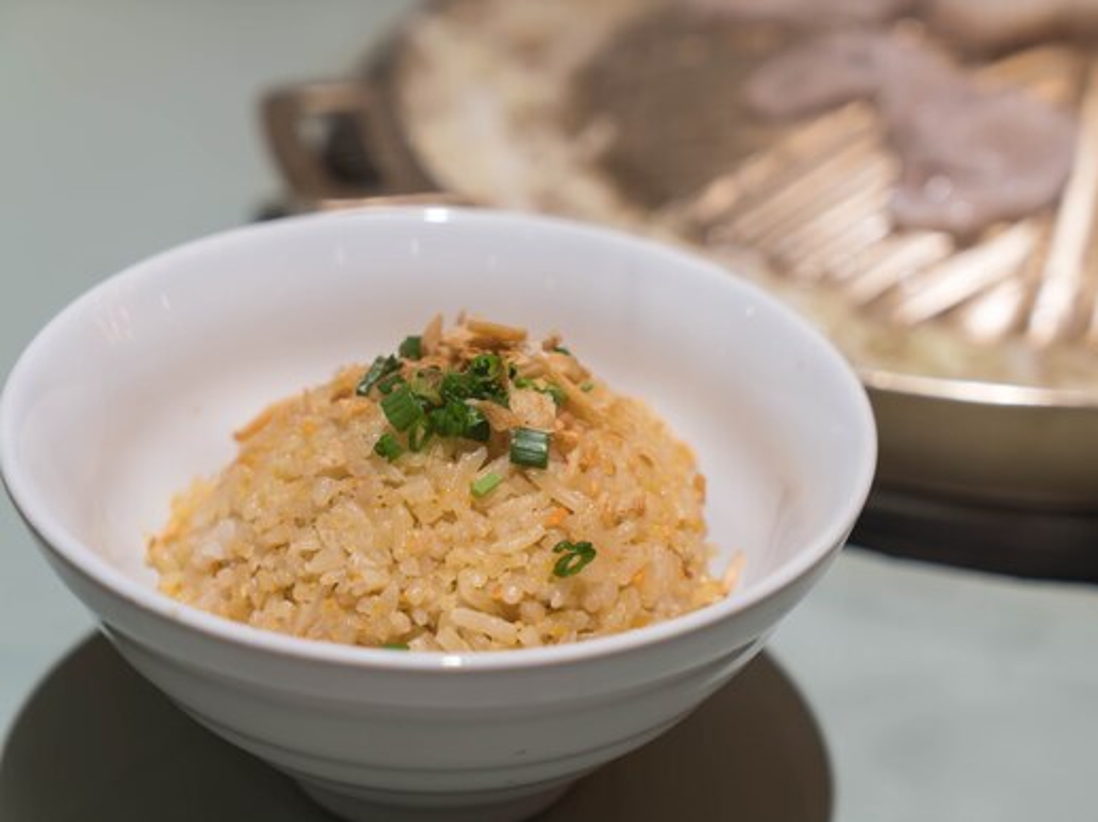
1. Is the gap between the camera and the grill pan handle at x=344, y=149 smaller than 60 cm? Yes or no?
yes
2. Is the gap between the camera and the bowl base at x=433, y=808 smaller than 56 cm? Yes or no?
yes
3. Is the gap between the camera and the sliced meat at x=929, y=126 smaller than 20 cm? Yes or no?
no
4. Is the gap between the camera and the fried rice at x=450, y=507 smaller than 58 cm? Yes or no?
yes
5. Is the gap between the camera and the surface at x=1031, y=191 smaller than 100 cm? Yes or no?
yes
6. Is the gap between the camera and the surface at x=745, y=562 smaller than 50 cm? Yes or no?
yes
